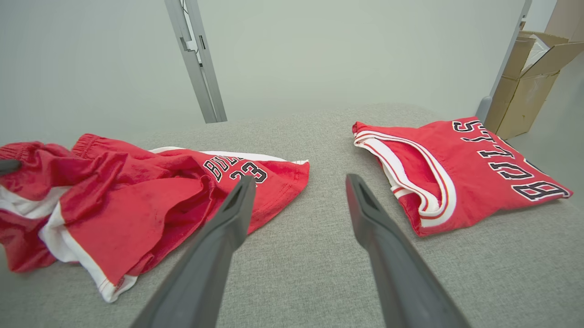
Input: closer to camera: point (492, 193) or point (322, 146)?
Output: point (492, 193)
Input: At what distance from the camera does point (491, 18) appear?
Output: 656 millimetres
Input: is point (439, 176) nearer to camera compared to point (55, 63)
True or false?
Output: true
